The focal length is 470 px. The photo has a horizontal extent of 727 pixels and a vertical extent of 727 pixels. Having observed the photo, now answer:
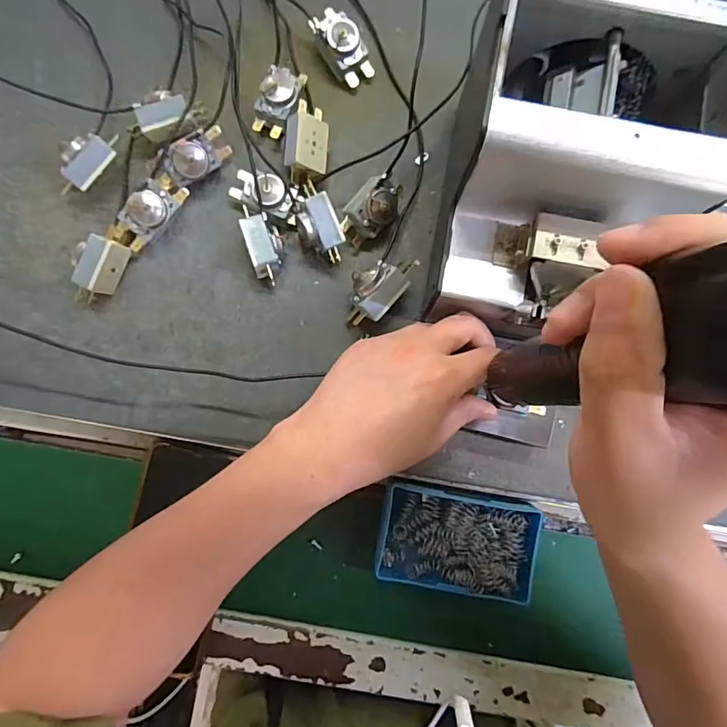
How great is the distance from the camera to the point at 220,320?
0.357m

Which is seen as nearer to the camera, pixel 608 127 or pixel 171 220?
pixel 608 127

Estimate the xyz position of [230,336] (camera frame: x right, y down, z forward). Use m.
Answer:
(-0.100, -0.020, 0.354)

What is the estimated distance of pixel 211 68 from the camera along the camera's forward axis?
1.263 feet

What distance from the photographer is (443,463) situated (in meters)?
0.345

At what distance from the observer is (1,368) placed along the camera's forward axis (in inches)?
14.07

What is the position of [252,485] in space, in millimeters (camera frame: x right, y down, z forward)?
(-60, 67, 255)

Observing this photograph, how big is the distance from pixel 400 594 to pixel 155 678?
0.562ft

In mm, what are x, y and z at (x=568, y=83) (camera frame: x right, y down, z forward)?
(112, -154, 258)

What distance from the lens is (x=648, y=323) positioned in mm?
129

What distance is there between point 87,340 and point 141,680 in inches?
9.06

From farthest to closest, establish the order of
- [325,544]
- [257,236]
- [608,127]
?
[325,544]
[257,236]
[608,127]

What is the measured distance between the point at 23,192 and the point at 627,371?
1.424 ft

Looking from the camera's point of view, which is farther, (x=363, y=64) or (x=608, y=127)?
(x=363, y=64)

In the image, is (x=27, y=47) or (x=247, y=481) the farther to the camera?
(x=27, y=47)

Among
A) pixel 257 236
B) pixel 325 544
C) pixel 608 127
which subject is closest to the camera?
pixel 608 127

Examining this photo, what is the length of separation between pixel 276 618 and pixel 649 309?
34.7 centimetres

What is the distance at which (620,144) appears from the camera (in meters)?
0.223

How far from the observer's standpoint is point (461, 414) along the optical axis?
0.300 meters

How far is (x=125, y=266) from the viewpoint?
13.91 inches

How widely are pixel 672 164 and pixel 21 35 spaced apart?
18.79 inches

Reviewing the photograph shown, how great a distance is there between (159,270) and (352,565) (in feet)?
0.890

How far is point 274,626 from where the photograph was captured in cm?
36.1
